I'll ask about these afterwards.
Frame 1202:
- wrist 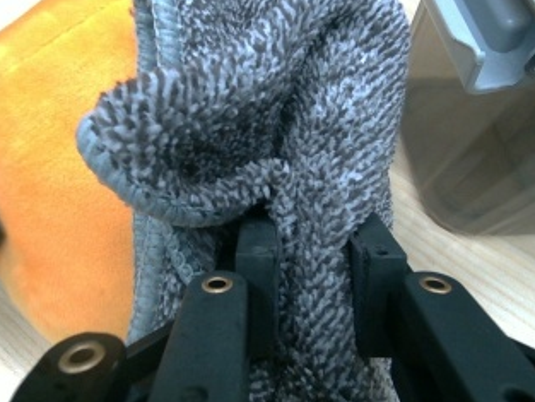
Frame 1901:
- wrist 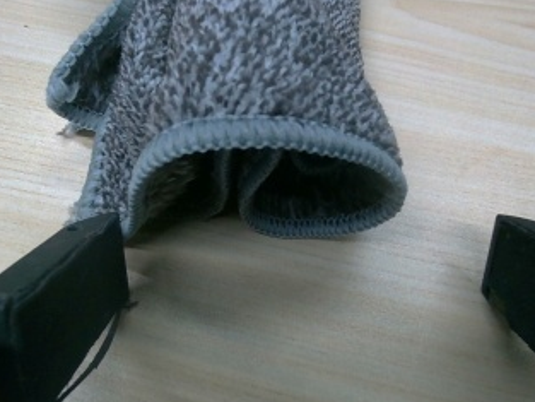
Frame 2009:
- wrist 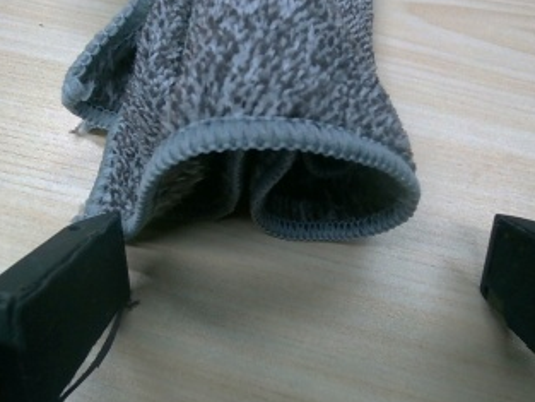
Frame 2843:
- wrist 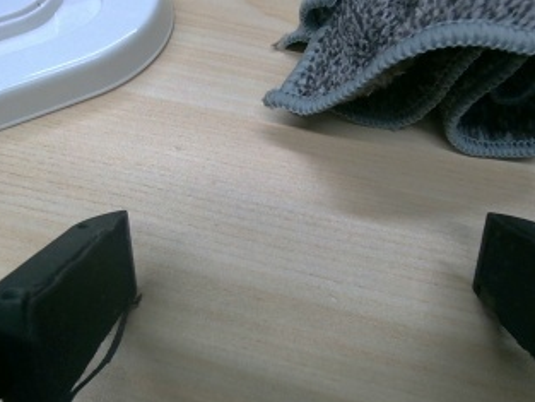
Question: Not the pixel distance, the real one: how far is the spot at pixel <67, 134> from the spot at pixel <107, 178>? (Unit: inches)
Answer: 0.9 inches.

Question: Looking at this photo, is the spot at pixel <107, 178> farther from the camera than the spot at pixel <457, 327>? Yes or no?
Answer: Yes.

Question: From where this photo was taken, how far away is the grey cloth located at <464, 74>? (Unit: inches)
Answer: 4.1 inches.

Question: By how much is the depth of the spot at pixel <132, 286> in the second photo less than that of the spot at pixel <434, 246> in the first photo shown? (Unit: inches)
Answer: 4.2 inches.

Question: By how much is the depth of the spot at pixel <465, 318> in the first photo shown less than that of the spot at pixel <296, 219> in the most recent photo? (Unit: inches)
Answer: 1.8 inches.

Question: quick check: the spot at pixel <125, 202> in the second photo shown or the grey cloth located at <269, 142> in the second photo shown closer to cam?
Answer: The grey cloth located at <269, 142> in the second photo shown.

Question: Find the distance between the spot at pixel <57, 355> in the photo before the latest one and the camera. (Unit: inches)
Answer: 2.4 inches.

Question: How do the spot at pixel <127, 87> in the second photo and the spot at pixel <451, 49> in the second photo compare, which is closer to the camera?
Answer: The spot at pixel <127, 87> in the second photo.

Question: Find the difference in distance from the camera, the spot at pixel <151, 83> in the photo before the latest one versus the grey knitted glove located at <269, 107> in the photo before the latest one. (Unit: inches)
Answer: 1.3 inches.

